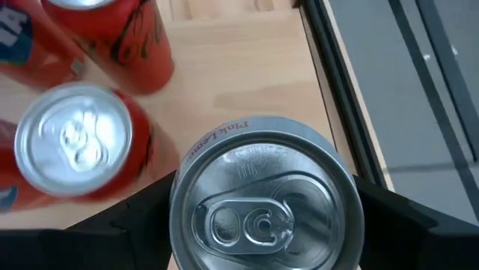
Can you estimate how wide the silver lid seen at (73, 134) actually is?
a. 1.8 centimeters
b. 3.3 centimeters
c. 5.8 centimeters
c
How far do you reckon the red can seen at (115, 26) is from the silver lid seen at (73, 134)?
a. 3.4 centimeters
b. 7.5 centimeters
b
What's the camera's distance to the silver lid seen at (73, 134)?
a. 25.2 centimeters
b. 53.6 centimeters
c. 11.9 centimeters
d. 5.6 centimeters
c
What's the z-distance of the red can seen at (115, 26) from the camera?
a. 22.6 centimeters
b. 15.1 centimeters
b
